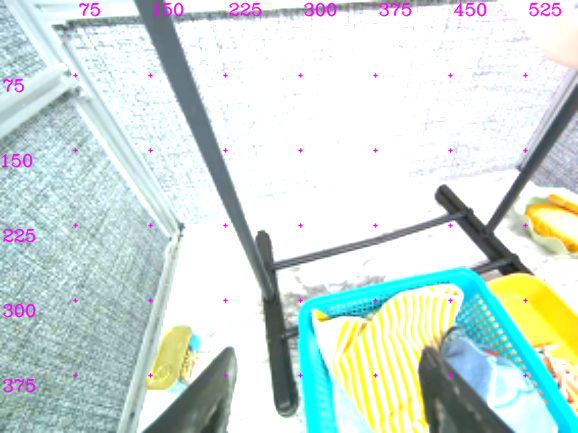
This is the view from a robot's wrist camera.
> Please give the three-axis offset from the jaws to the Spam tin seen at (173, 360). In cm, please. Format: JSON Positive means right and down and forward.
{"right_cm": -25.7, "down_cm": 30.0, "forward_cm": 20.7}
